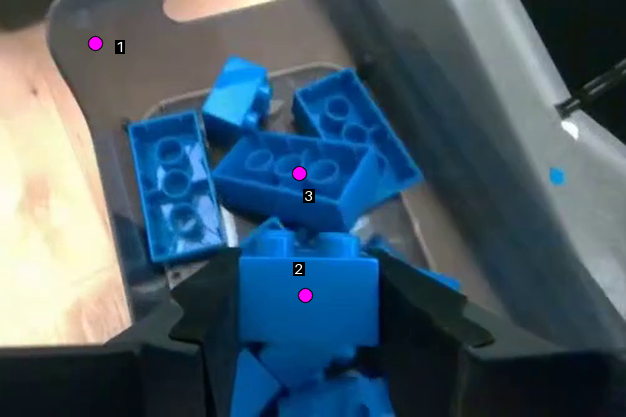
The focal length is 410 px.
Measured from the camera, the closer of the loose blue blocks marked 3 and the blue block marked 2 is the blue block.
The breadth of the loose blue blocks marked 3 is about four centimetres.
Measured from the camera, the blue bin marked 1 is sixteen centimetres away.
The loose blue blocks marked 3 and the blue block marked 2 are eight centimetres apart.
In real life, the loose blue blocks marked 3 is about seven centimetres long.
